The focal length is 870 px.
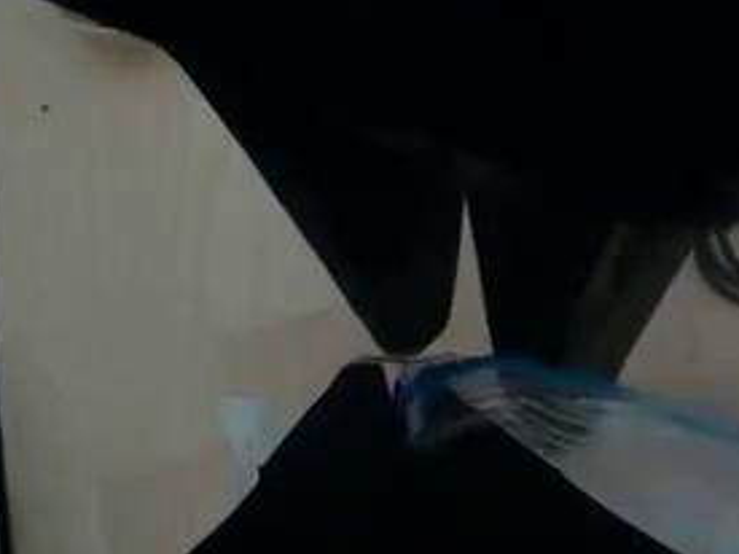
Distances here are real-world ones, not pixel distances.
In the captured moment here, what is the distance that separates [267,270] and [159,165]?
0.05 m

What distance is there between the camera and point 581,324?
0.316ft

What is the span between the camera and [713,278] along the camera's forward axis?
24.3cm

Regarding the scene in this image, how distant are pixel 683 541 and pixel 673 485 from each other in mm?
14

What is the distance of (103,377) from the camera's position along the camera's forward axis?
0.26 meters

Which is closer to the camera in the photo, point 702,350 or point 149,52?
point 702,350

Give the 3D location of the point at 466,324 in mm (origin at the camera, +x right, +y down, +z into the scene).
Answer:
(26, 13, 249)

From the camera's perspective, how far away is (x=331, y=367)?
0.25m

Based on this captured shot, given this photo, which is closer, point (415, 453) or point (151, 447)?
point (415, 453)

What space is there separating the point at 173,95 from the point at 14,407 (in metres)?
0.11

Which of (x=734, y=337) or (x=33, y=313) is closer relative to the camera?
(x=734, y=337)

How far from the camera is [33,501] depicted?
0.26m

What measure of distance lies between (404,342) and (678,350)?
13.1 cm

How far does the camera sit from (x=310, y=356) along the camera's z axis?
0.26m

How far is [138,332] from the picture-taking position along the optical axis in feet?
0.87

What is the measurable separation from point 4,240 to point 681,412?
212mm

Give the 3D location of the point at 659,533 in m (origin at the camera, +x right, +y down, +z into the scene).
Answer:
(0.073, 0.065, 0.231)

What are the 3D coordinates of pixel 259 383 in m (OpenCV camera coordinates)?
(-0.033, 0.031, 0.256)

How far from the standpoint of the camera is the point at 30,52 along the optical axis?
29.5cm

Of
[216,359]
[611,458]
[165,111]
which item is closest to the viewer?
[611,458]

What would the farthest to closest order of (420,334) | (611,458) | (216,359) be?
(216,359) > (611,458) > (420,334)

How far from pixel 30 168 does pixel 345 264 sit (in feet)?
0.66

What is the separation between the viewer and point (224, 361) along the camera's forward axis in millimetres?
259
